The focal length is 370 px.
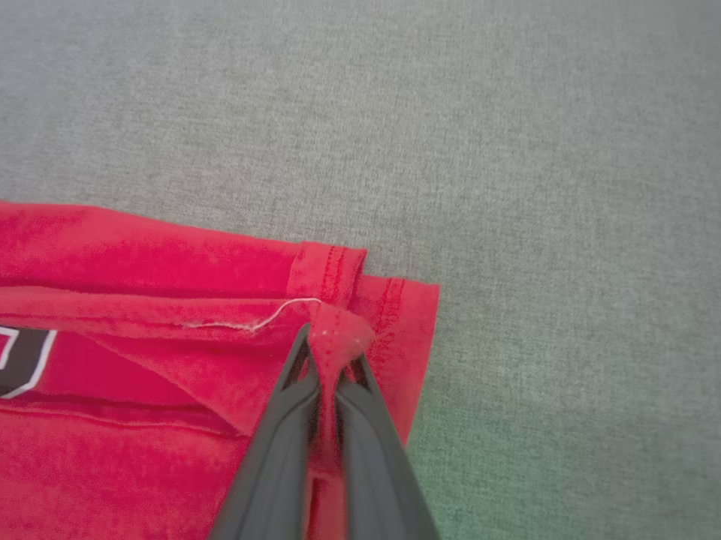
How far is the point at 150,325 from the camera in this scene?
12.9cm

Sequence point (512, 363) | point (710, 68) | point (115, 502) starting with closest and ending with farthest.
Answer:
point (115, 502), point (512, 363), point (710, 68)

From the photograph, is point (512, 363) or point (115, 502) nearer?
point (115, 502)

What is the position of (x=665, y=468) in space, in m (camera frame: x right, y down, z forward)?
(0.107, 0.070, 0.137)

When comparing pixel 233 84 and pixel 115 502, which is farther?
pixel 233 84

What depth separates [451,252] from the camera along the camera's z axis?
164 mm

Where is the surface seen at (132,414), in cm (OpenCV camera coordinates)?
(-8.1, 5.2, 12.2)

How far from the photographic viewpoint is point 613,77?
0.211 metres

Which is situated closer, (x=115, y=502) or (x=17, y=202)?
(x=115, y=502)

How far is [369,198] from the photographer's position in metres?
0.170

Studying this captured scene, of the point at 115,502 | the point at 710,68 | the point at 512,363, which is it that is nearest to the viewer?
the point at 115,502

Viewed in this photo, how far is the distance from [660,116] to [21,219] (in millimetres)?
307

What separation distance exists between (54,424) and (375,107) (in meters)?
0.194

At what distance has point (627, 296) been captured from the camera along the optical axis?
0.161 meters

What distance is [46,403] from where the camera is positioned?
12.0 cm

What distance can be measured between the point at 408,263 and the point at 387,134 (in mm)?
69

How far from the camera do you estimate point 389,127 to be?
187 mm

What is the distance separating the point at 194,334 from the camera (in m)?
0.128

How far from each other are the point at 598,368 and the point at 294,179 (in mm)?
146

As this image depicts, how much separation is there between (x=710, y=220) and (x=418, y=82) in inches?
5.93

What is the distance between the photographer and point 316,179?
6.74 inches

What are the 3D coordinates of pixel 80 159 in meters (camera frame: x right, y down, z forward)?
(-0.136, -0.054, 0.165)

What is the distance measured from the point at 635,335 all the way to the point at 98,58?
299 mm
